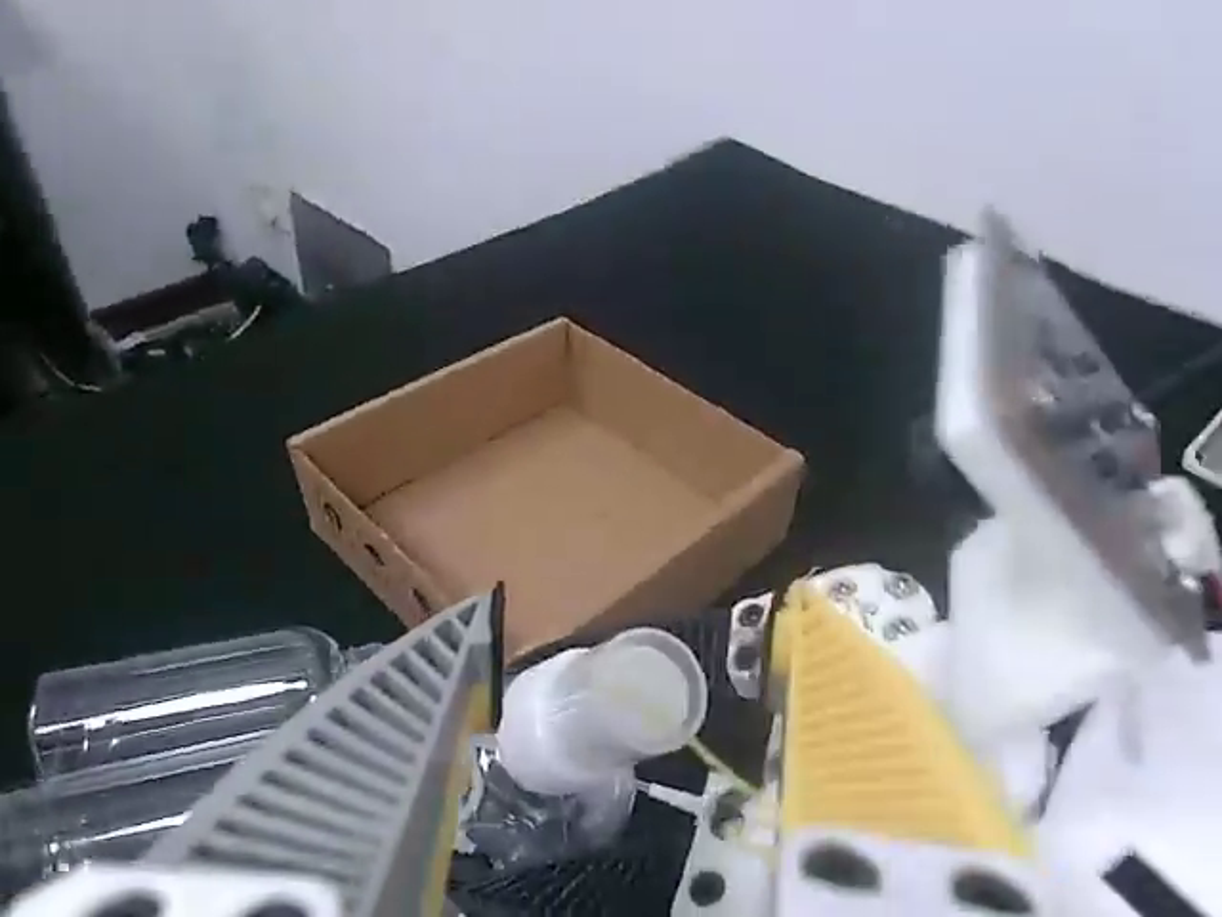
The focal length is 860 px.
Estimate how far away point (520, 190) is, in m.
0.986
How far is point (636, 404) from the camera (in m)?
0.433
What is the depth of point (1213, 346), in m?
0.507
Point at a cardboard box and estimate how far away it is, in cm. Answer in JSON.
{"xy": [545, 467], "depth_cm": 43.4}
